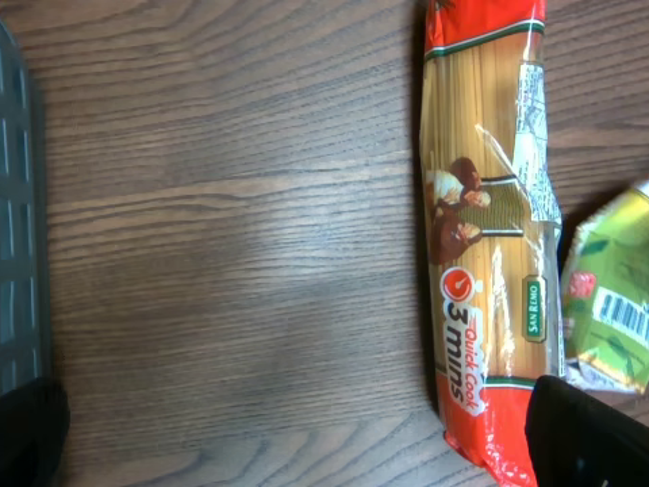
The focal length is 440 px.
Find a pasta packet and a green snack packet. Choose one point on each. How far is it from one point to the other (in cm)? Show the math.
Pasta packet: at (494, 215), depth ≈ 22.2 cm
Green snack packet: at (644, 259), depth ≈ 23.2 cm
Gap in the image plane ≈ 8.8 cm
Depth gap = 23.2 − 22.2 = 1.0 cm
Distance = √(gap in the image plane² + depth gap²) = √(8.8² + 1.0²) = 8.9 cm
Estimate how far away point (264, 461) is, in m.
0.269
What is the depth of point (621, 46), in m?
0.277
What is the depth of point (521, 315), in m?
0.216
